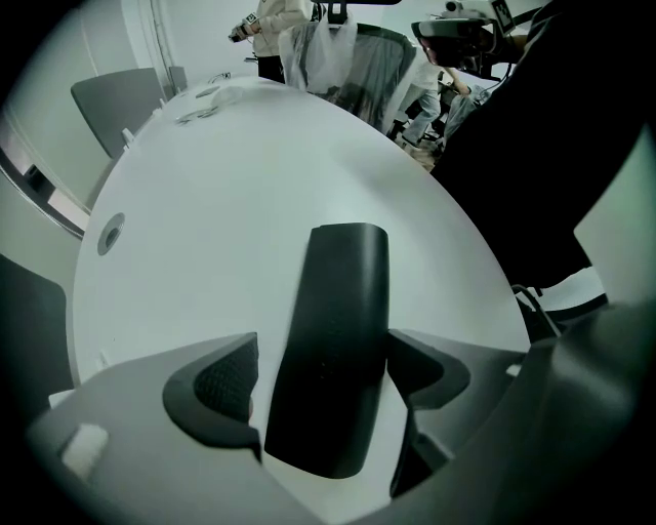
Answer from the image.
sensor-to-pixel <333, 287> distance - 10.9 centimeters
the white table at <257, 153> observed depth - 18.0 centimeters
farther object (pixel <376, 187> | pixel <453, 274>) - Pixel <376, 187>
